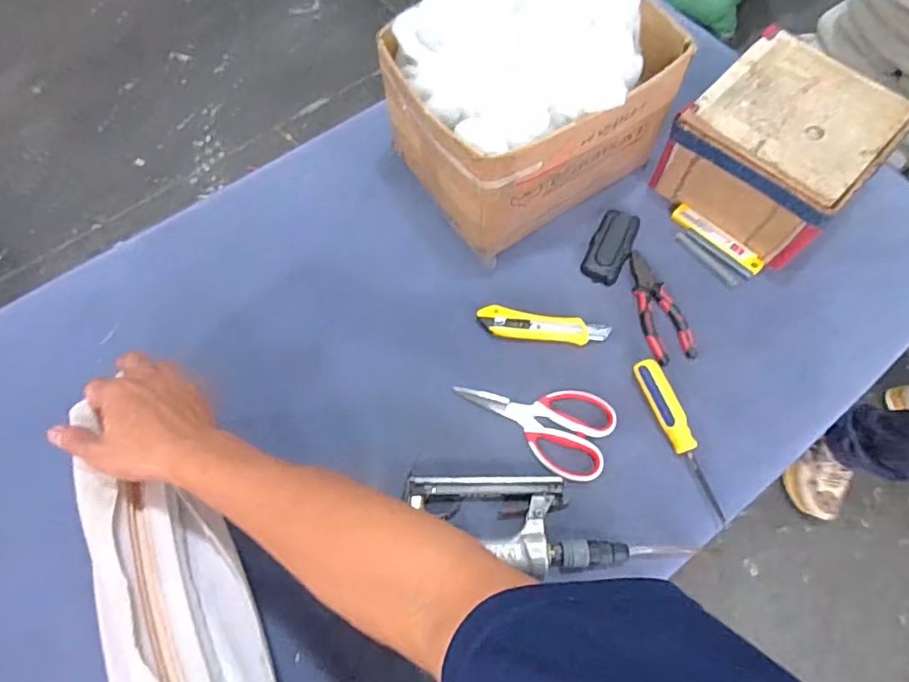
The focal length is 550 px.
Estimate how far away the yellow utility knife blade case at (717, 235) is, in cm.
73.2
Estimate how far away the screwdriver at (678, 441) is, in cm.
62.6
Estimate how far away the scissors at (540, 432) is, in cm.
64.9
